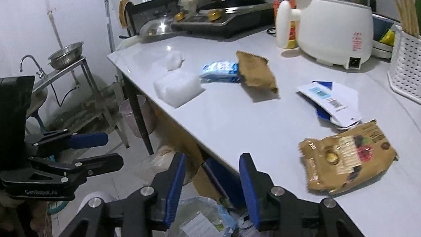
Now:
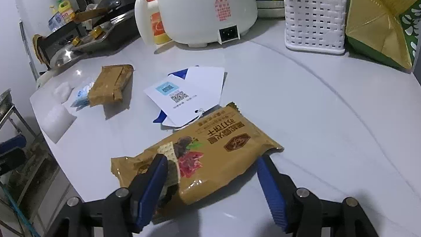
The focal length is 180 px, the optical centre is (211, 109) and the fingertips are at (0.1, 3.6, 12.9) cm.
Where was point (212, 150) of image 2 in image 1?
[376, 147]
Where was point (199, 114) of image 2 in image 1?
[354, 121]
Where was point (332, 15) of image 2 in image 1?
out of view
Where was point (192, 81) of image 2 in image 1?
[340, 94]
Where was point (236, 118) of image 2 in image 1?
[380, 131]
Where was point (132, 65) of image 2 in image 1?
[267, 60]
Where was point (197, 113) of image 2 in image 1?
[353, 120]
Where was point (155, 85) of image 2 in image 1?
[305, 87]
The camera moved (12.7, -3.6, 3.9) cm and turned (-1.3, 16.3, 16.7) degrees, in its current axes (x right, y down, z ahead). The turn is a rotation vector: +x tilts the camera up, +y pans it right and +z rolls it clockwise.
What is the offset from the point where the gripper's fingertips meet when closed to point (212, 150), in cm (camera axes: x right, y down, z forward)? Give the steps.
Match in image 1: (376, 147)
Lens distortion: too large to triangulate
Depth by eye ≈ 12.1 cm
Right of the camera = (x - centre x) × depth / focal length = (212 - 211) × 12.1 / 180 = 0.1 cm
Down from the camera = (y - centre y) × depth / focal length = (150 - 109) × 12.1 / 180 = 2.8 cm
From the fingertips = (right, down, depth) - fingertips = (0.1, 2.8, 12.1) - (0.1, 3.6, 12.9) = (0.0, -0.8, -0.8) cm
Between the fingers? maybe
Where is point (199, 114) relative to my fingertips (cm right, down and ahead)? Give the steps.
Match in image 1: (354, 121)
Lens distortion: too large to triangulate
Depth by eye ≈ 17.1 cm
Right of the camera = (x - centre x) × depth / focal length = (199 - 211) × 17.1 / 180 = -1.1 cm
Down from the camera = (y - centre y) × depth / focal length = (114 - 109) × 17.1 / 180 = 0.5 cm
From the fingertips = (right, down, depth) - fingertips = (-1.1, 0.5, 17.1) - (0.1, 3.6, 12.9) = (-1.2, -3.1, 4.2) cm
Between the fingers? no
